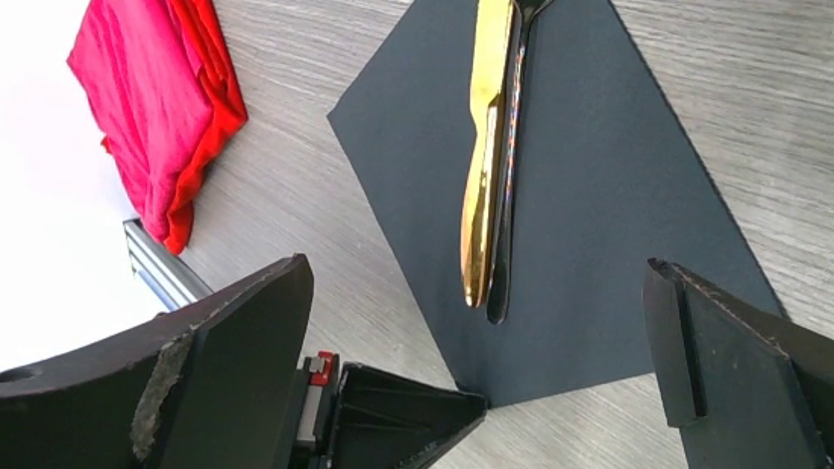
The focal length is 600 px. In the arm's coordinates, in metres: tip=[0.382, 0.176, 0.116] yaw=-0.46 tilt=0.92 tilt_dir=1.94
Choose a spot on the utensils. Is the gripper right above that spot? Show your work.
Utensils: pixel (493, 126)
Going straight down, the gripper lands at: (667, 193)
Gap right in the picture ≈ -0.083 m
Gap up in the picture ≈ 0.015 m
Picture right, in the arm's axes = (cos(yaw), sin(yaw)) = (cos(-0.46), sin(-0.46)) = (0.896, -0.444)
Picture up, in the arm's axes = (-sin(yaw), cos(yaw)) = (0.444, 0.896)
Move = gap right × picture right + gap up × picture up = -0.083 × (0.896, -0.444) + 0.015 × (0.444, 0.896) = (-0.068, 0.050) m
Target = tip + move = (0.382, 0.176) + (-0.068, 0.050) = (0.314, 0.226) m
Distance to move = √((-0.068)² + 0.050²) = 0.084 m
Lined up (within 0.02 m)? 0.084 ≥ 0.02, so no
